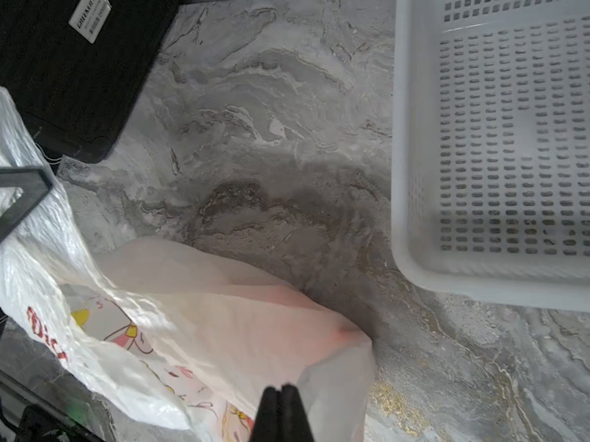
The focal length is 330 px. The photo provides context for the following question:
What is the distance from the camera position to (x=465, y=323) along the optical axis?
1.176 feet

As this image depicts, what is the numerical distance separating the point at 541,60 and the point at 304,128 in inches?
11.48

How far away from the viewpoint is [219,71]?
1.802ft

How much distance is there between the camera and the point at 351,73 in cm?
46.8

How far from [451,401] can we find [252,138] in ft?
1.323

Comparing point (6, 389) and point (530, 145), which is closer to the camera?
point (530, 145)

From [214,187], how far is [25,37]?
30.8 centimetres

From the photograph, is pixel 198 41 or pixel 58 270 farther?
pixel 198 41

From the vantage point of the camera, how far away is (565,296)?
10.03 inches

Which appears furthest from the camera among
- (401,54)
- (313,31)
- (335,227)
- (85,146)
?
(85,146)

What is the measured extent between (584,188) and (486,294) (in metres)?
0.187

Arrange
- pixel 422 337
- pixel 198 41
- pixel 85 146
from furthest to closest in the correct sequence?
pixel 198 41 > pixel 85 146 > pixel 422 337

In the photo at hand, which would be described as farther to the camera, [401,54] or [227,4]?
[227,4]

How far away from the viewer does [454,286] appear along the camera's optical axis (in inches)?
10.93

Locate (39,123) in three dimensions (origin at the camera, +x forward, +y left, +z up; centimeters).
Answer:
(47.4, 38.3, 13.6)

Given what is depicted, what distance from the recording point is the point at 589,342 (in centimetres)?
32.4

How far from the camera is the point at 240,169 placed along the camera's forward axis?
1.619ft

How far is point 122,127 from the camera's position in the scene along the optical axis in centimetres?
59.5

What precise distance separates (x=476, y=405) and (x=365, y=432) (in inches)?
4.66

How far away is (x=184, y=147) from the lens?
1.766 feet

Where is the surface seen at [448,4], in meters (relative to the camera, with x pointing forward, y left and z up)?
(0.418, -0.193, 0.256)

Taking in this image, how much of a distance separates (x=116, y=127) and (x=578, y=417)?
72.7 cm

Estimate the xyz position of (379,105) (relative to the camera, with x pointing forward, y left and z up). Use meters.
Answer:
(0.444, -0.113, 0.147)
